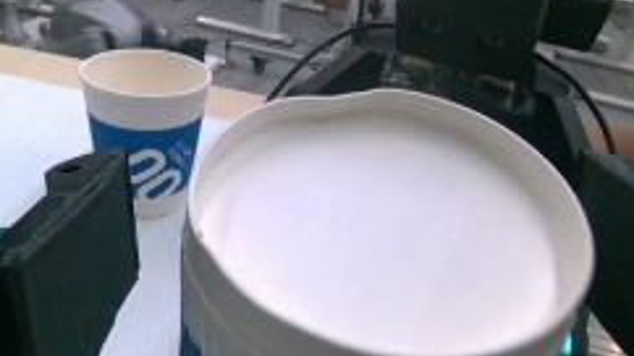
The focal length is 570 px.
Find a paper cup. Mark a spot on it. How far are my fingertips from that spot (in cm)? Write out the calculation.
Where the fingertips would meet: at (347, 212), depth ≈ 11.4 cm
Paper cup: at (145, 106), depth ≈ 32.4 cm
Ahead = object depth - fingertip depth = 32.4 - 11.4 = 21.0 cm
Right of the fingertips ≈ -9.7 cm
Down from the fingertips ≈ -4.7 cm
Straight-line distance = √(ahead² + right² + down²) = √(21.0² + (-9.7)² + (-4.7)²) = 23.6 cm
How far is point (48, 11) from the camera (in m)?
2.60
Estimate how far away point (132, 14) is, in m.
2.00
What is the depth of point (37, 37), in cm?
210.0
